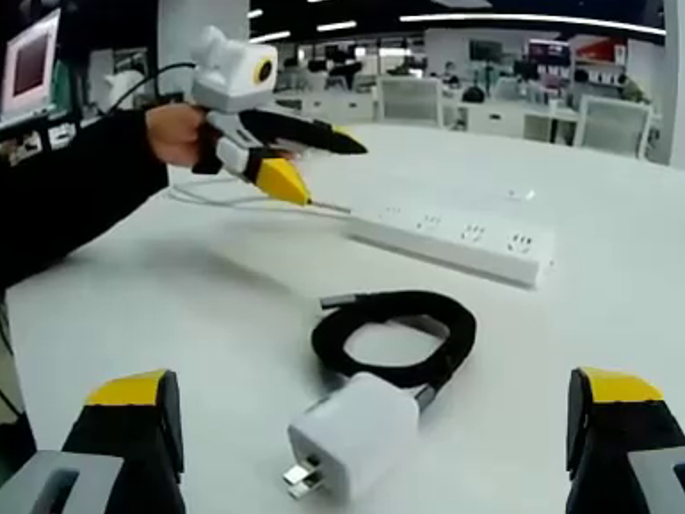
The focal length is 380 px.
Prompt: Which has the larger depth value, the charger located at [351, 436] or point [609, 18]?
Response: Point [609, 18].

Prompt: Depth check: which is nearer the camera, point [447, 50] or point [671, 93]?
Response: Point [671, 93].

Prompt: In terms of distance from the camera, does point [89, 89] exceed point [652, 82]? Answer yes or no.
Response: Yes.

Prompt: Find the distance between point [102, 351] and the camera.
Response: About 0.23 m.

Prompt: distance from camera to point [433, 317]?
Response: About 0.26 m.

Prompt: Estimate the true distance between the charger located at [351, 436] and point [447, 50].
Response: About 5.65 m.

